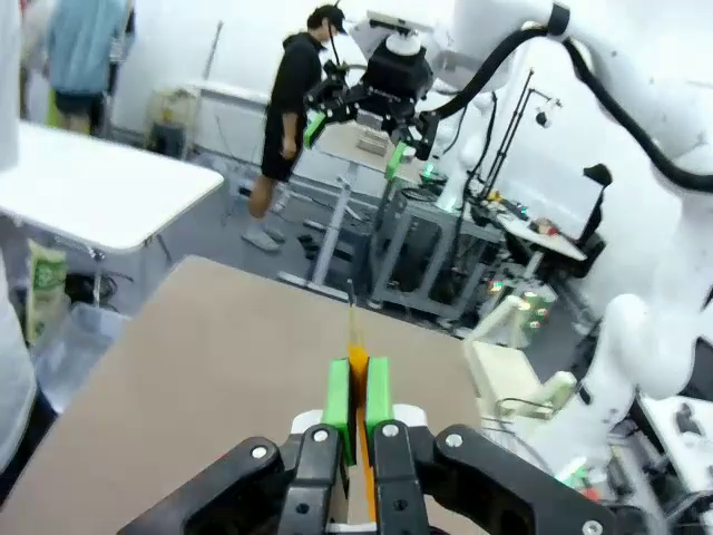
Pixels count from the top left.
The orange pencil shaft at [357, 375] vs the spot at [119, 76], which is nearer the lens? the orange pencil shaft at [357, 375]
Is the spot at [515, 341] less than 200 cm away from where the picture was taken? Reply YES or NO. YES
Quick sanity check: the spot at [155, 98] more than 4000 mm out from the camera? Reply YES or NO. NO
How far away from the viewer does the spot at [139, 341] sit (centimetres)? 53.9 cm
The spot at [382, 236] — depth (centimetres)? 268.9 cm
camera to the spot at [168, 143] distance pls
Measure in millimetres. 3238 mm
